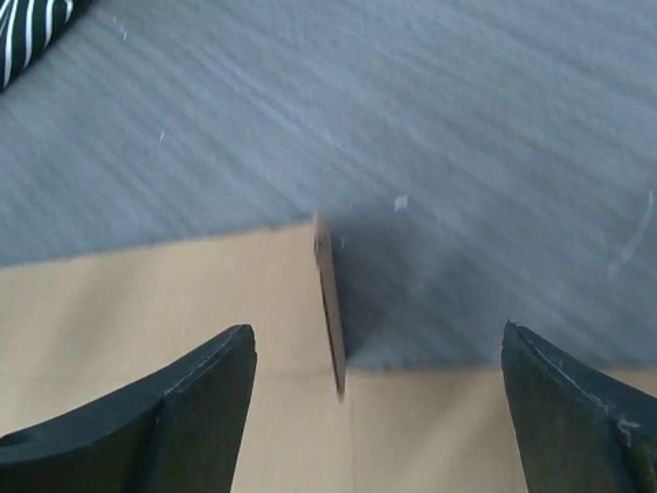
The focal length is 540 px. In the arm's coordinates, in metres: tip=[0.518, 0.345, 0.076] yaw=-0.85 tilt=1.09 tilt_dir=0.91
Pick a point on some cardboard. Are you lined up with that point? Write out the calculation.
Cardboard: at (398, 462)
Where the gripper would land if lowered vertically: (427, 342)
Offset right in the picture ≈ -0.012 m
Offset up in the picture ≈ -0.044 m
Picture right, in the arm's axes = (cos(yaw), sin(yaw)) = (cos(-0.85), sin(-0.85)) = (0.660, -0.751)
Picture up, in the arm's axes = (-sin(yaw), cos(yaw)) = (0.751, 0.660)
Move = offset right · picture right + offset up · picture up = -0.012 · (0.660, -0.751) + (-0.044) · (0.751, 0.660) = (-0.041, -0.020) m
New position = tip + move = (0.518, 0.345) + (-0.041, -0.020) = (0.477, 0.325) m
Distance to move = √((-0.041)² + (-0.020)²) = 0.046 m
Lined up (within 0.02 m)? 0.046 ≥ 0.02, so no
